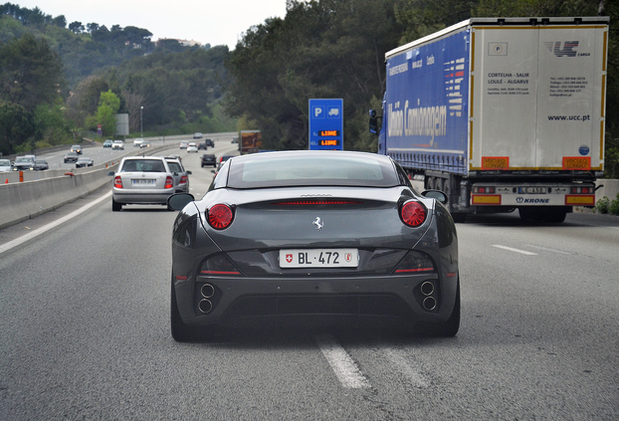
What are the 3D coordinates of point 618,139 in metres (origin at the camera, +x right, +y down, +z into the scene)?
(10.90, -2.49, 30.68)

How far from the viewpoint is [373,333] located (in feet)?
21.6

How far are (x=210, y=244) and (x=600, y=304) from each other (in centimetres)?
404

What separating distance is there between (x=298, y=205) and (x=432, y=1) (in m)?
36.2

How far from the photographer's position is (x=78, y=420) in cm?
441

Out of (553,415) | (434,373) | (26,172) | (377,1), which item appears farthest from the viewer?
(377,1)

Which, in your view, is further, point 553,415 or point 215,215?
point 215,215

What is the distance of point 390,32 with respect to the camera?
69.3 metres

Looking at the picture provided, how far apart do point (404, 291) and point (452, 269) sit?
0.47m

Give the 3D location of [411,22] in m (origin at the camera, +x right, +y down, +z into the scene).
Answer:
(5.18, -9.55, 44.17)

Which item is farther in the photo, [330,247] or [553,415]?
[330,247]

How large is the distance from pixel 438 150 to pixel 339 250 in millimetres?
14278

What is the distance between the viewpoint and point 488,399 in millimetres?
4740

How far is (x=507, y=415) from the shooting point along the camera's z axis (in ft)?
14.6

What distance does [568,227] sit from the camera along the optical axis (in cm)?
1794

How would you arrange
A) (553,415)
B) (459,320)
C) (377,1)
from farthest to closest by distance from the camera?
(377,1) → (459,320) → (553,415)

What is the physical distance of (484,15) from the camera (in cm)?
3236

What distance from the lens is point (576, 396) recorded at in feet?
15.7

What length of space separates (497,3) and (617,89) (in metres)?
8.83

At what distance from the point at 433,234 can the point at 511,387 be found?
4.21 feet

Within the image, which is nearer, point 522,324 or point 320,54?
point 522,324

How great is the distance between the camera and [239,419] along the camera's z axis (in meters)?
4.39

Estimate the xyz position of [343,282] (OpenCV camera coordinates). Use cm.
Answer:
(22, 47, 569)
